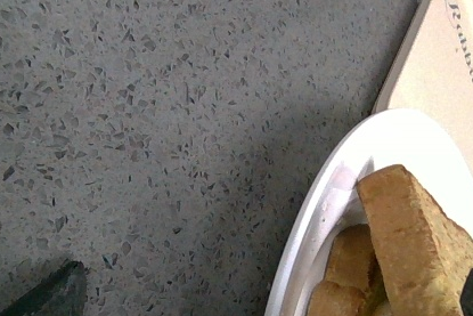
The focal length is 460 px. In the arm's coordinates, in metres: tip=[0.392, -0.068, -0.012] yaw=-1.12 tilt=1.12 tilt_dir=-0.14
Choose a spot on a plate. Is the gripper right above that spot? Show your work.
Plate: pixel (402, 135)
Going straight down, the gripper lands at: (168, 291)
Offset right in the image ≈ 0.075 m
Offset up in the image ≈ 0.063 m
Image right, in the arm's axes = (cos(yaw), sin(yaw)) = (cos(-1.12), sin(-1.12)) = (0.436, -0.900)
Image up, in the arm's axes = (-sin(yaw), cos(yaw)) = (0.900, 0.436)
Move = offset right * image right + offset up * image up = 0.075 * (0.436, -0.900) + 0.063 * (0.900, 0.436) = (0.089, -0.040) m
Target = tip + move = (0.392, -0.068) + (0.089, -0.040) = (0.481, -0.108) m
Distance to move = sqrt(0.089^2 + (-0.040)^2) = 0.098 m
Lined up (within 0.02 m)? 0.098 >= 0.02, so no
